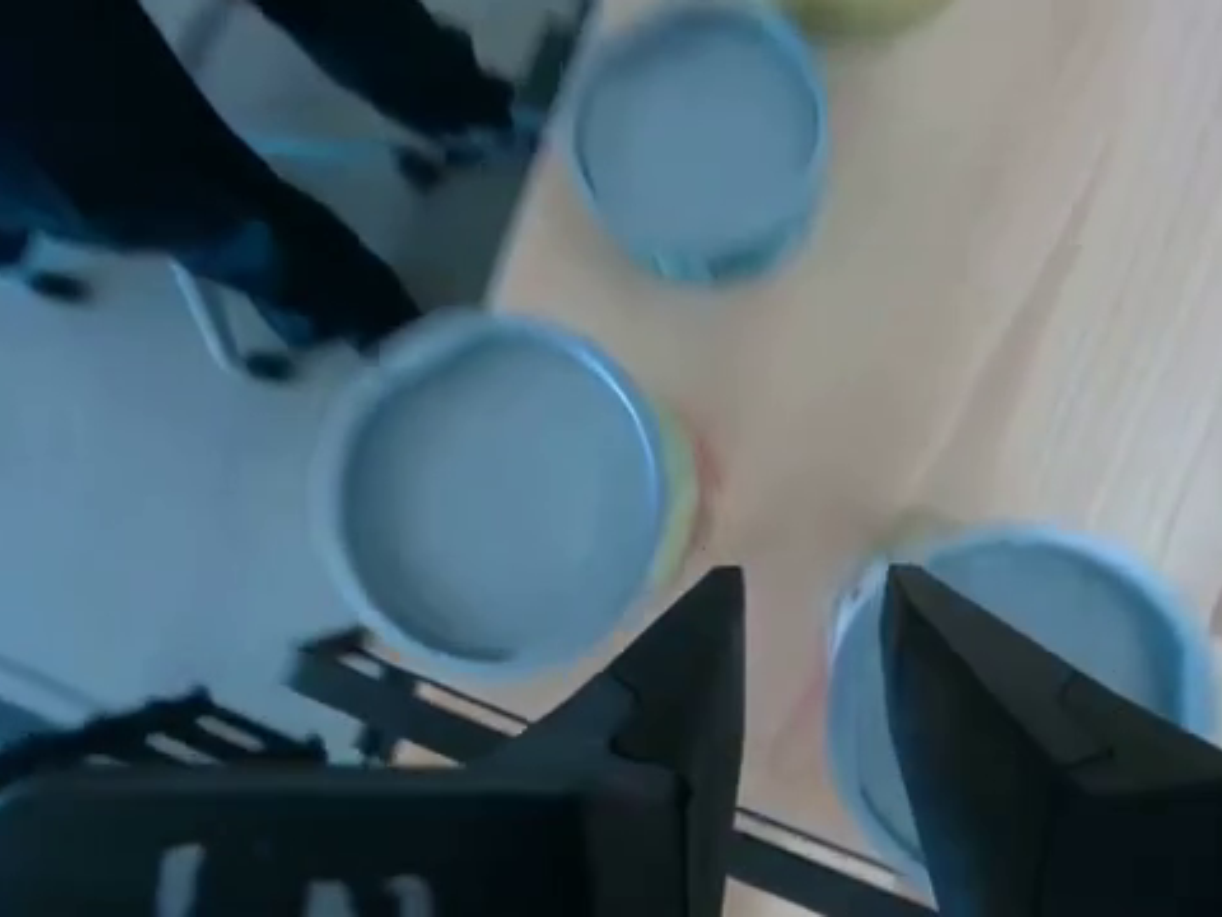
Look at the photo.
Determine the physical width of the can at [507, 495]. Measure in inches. 2.6 inches
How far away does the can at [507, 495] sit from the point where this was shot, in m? 0.152 meters
